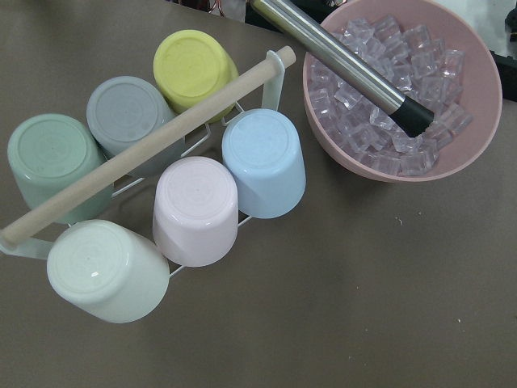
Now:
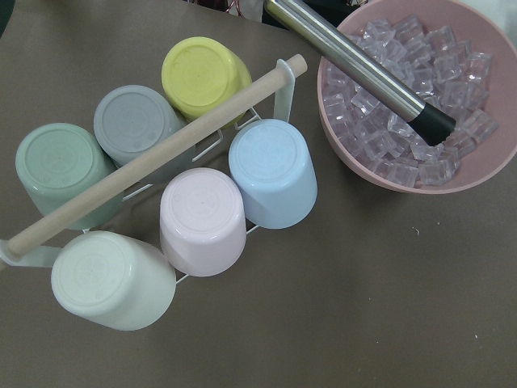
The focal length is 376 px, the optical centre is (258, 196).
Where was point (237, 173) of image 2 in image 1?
[230, 160]
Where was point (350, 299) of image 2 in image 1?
[338, 288]
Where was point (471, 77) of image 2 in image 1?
[446, 73]
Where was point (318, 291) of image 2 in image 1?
[307, 282]
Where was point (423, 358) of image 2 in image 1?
[410, 343]
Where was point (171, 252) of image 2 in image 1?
[166, 241]
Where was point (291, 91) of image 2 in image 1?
[280, 82]
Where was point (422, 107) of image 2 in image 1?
[403, 100]
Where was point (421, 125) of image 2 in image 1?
[401, 117]
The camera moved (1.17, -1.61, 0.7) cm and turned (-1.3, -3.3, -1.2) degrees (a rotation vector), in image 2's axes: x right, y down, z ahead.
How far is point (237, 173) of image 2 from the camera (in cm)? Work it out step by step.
Match in image 1: (230, 160)
Lens distortion: small
Corrected for the turn = (230, 160) rotated by (1.3, 3.3, 1.2) degrees = (253, 151)
Shift in y = 151 - 173 = -22 px
Pixels from centre = 151 - 196 = -45 px
Depth = (focal length · move down - pixels from centre · move ahead) / shift = (376 · (-1.61) - (-45) · 0.7) / (-22) = (-605.36 - (-31.5)) / (-22) = -573.86 / (-22) = 26.1 cm
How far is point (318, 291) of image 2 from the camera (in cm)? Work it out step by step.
Match in image 1: (307, 282)
Lens distortion: small
Corrected for the turn = (307, 282) rotated by (1.3, 3.3, 1.2) degrees = (327, 275)
Shift in y = 275 - 291 = -16 px
Pixels from centre = 275 - 196 = 79 px
Depth = (focal length · move down - pixels from centre · move ahead) / shift = (376 · (-1.61) - 79 · 0.7) / (-16) = (-605.36 - 55.3) / (-16) = -660.66 / (-16) = 41.3 cm
